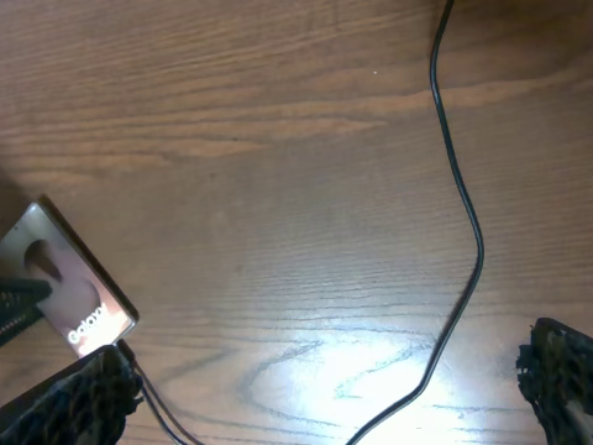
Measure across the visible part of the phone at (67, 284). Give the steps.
Actual size: about 15.9 cm
Opposite edges: (18, 222), (114, 343)
Size in pixels = sqrt((114 - 18)^2 + (343 - 222)^2) = 154 px
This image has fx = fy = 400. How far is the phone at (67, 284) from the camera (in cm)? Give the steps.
Distance from the camera = focal length * actual size / size in pixels = 400 * 15.9 / 154 = 41.3 cm
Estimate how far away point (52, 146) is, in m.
0.40
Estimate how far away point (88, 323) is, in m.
0.40
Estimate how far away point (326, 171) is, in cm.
34.4
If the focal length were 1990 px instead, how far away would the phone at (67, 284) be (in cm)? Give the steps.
Distance from the camera = focal length * actual size / size in pixels = 1990 * 15.9 / 154 = 205.5 cm
